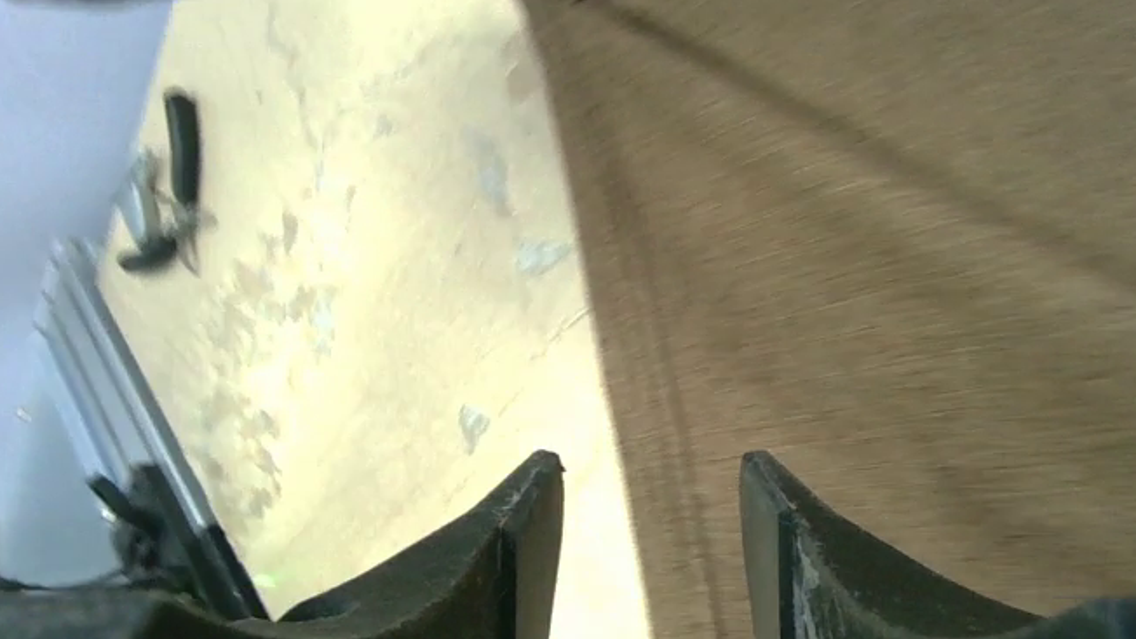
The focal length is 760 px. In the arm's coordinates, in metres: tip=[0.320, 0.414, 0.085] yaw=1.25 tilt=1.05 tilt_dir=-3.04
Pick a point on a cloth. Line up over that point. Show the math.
Cloth: at (980, 185)
Going straight down, the gripper lands at: (806, 448)
Gap right in the image ≈ 0.046 m
Gap up in the image ≈ 0.064 m
Image right, in the arm's axes = (cos(yaw), sin(yaw)) = (cos(1.25), sin(1.25)) = (0.315, 0.949)
Image up, in the arm's axes = (-sin(yaw), cos(yaw)) = (-0.949, 0.315)
Move = gap right · image right + gap up · image up = 0.046 · (0.315, 0.949) + 0.064 · (-0.949, 0.315) = (-0.046, 0.064) m
Target = tip + move = (0.320, 0.414) + (-0.046, 0.064) = (0.274, 0.478) m
Length of the move = √((-0.046)² + 0.064²) = 0.079 m
Lined up already (within 0.02 m)? 0.079 ≥ 0.02, so no
